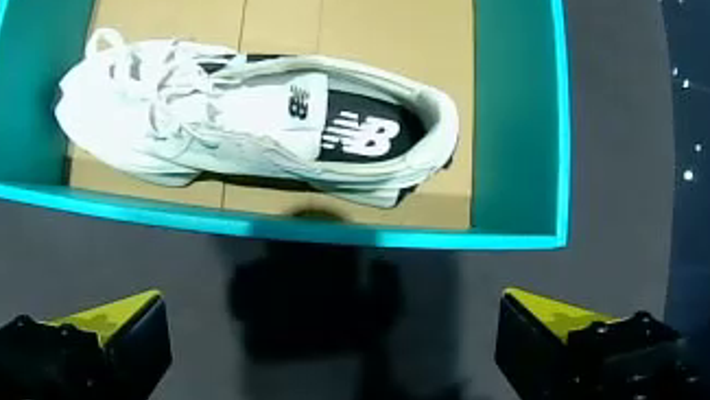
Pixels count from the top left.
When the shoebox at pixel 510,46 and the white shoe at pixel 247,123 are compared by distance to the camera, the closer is the white shoe.
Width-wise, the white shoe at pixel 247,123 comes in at 76 mm.
